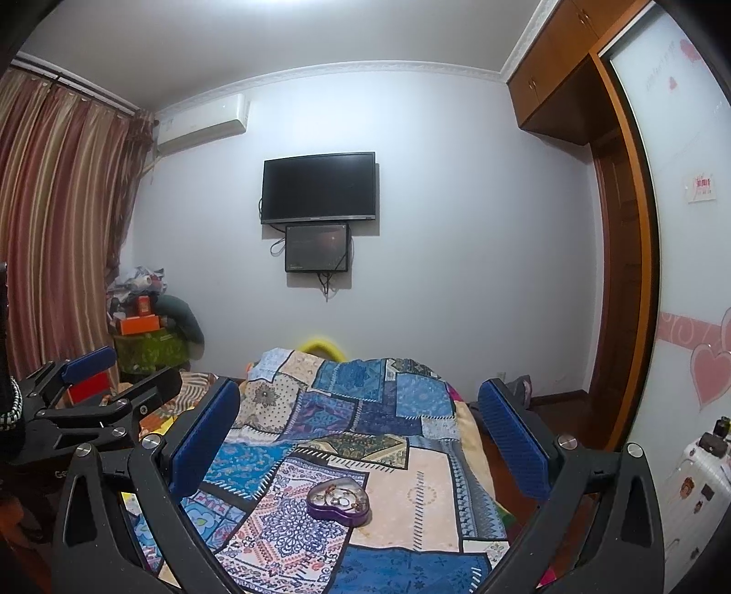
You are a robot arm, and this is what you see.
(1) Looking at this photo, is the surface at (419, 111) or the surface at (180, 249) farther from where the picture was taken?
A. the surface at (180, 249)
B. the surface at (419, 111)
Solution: A
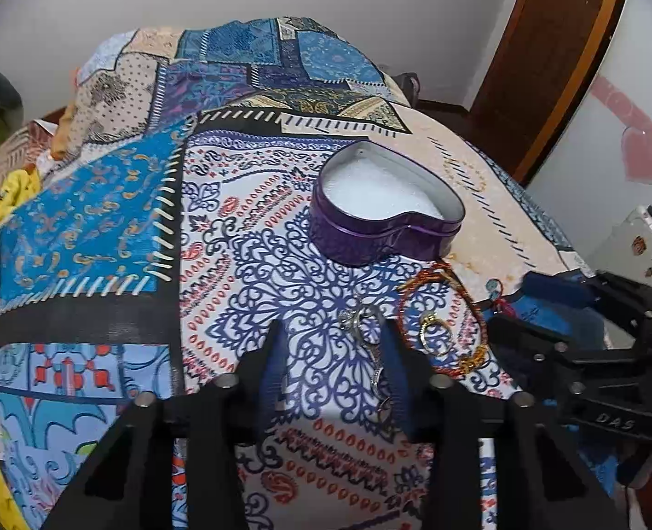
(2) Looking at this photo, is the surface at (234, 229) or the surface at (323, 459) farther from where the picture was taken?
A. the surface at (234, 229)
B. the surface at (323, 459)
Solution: A
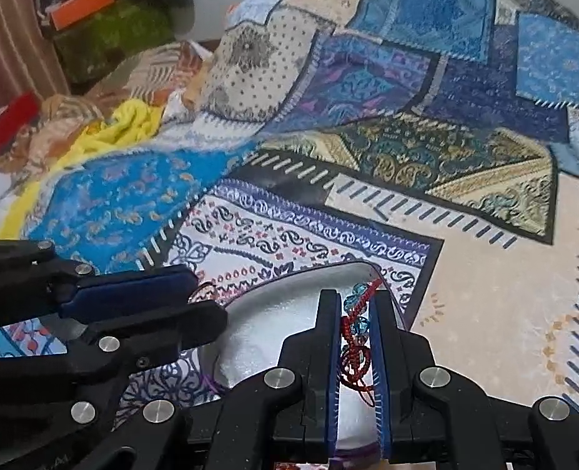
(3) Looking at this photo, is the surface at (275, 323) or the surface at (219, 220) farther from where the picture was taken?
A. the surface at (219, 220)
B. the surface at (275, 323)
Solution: A
